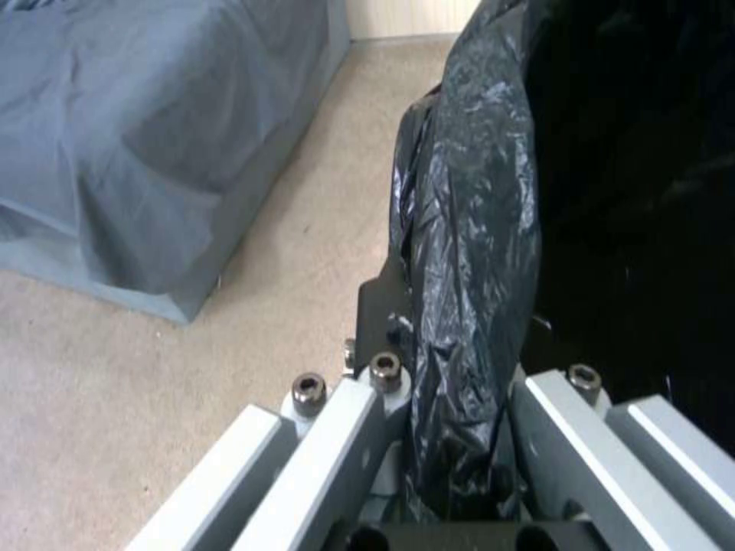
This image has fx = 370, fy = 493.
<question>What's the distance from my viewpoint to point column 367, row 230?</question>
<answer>676 millimetres</answer>
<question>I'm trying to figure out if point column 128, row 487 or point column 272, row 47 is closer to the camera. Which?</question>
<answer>point column 128, row 487</answer>
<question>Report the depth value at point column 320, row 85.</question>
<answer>915 millimetres</answer>
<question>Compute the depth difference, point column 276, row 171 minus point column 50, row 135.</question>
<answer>339 millimetres</answer>
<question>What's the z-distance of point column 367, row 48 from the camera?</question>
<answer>1023 millimetres</answer>
